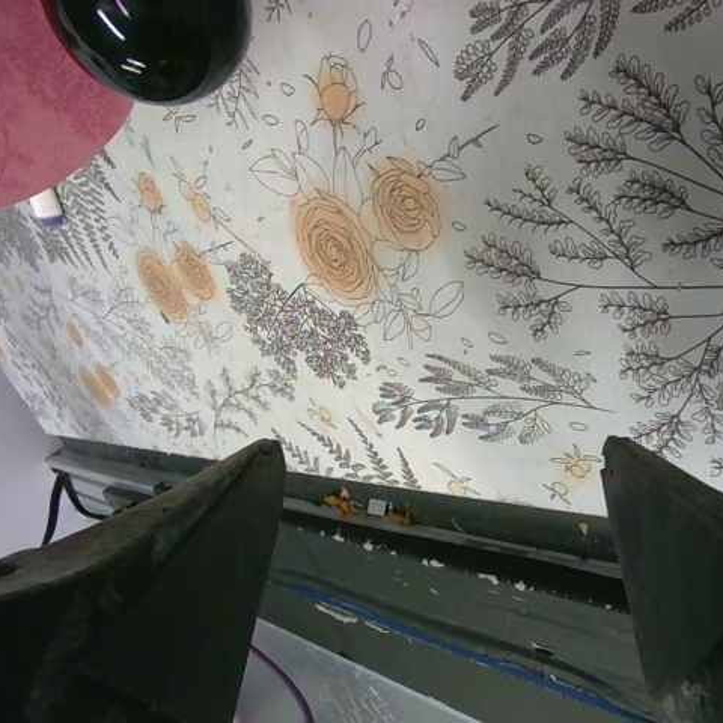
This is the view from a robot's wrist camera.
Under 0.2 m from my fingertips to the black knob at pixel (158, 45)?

Yes.

